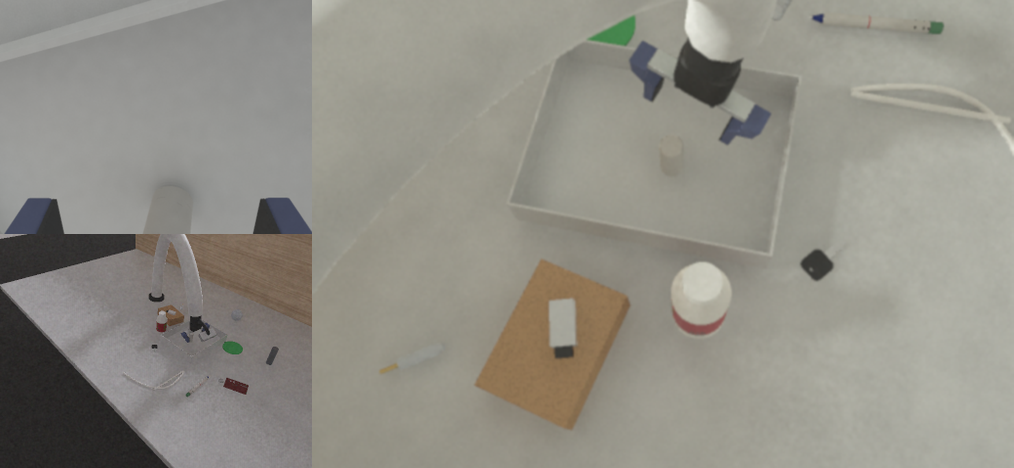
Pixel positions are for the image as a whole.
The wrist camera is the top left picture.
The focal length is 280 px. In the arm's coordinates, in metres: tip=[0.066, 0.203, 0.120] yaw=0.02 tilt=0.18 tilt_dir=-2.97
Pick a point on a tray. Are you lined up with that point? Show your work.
Tray: pixel (171, 114)
Where the gripper would land: (174, 145)
Gap right in the image ≈ -0.002 m
Gap up in the image ≈ 0.018 m
Image right, in the arm's axes = (cos(yaw), sin(yaw)) = (cos(0.02), sin(0.02)) = (1.000, 0.020)
Image up, in the arm's axes = (-sin(yaw), cos(yaw)) = (-0.020, 1.000)
Move = gap right × image right + gap up × image up = -0.002 × (1.000, 0.020) + 0.018 × (-0.020, 1.000) = (-0.002, 0.018) m
New position = tip + move = (0.066, 0.203) + (-0.002, 0.018) = (0.064, 0.221) m
Length of the move = √((-0.002)² + 0.018²) = 0.018 m
Lined up (within 0.02 m)? 0.018 < 0.02, so yes
